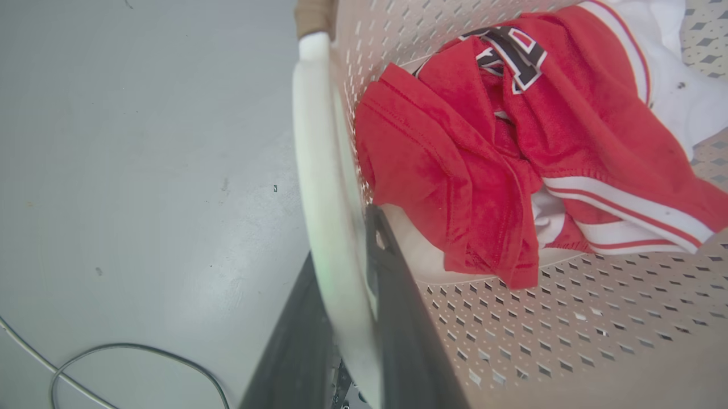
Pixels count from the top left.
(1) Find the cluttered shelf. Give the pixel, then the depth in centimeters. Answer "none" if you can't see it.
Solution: none
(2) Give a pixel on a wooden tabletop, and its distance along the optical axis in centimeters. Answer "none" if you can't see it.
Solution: none
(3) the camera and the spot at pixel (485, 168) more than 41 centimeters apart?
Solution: Nope.
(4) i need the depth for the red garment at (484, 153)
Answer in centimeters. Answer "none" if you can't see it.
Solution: 18.1 centimeters.
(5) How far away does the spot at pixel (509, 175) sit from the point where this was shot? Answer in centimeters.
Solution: 18.4 centimeters.
